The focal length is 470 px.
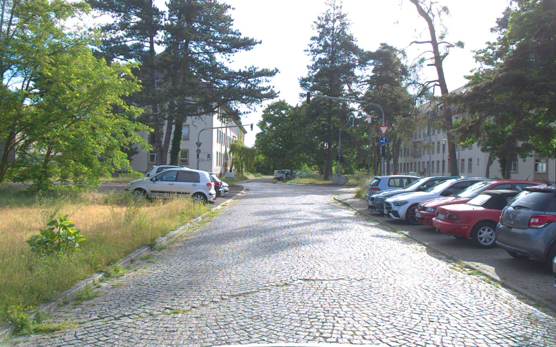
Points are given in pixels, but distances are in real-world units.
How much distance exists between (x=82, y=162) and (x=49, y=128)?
162 cm

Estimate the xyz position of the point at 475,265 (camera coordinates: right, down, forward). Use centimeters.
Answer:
(351, 165, 850)

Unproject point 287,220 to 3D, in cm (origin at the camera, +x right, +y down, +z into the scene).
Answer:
(18, 154, 1526)

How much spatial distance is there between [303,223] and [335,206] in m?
9.20

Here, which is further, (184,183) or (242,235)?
(184,183)

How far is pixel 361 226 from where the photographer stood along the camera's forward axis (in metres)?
14.4

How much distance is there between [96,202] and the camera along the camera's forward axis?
17.0 metres

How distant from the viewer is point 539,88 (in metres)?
19.8

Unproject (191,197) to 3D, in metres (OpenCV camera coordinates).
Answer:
(-3.15, 0.87, 16.23)

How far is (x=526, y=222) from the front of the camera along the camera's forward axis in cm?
808

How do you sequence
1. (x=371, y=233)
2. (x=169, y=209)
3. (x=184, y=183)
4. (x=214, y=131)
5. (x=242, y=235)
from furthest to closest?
(x=214, y=131) > (x=184, y=183) > (x=169, y=209) > (x=371, y=233) > (x=242, y=235)

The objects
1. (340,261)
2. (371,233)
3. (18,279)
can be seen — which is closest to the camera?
(18,279)

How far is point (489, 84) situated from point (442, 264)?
15059 millimetres

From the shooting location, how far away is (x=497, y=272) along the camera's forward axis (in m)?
7.96

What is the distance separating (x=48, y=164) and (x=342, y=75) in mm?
46097

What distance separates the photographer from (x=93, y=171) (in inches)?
682

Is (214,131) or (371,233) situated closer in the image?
(371,233)

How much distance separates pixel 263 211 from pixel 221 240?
793cm

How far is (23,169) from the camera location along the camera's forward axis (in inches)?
699

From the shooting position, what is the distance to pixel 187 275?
7150mm

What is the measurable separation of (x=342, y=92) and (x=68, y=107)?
45.4 m

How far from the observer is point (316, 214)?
17.6m
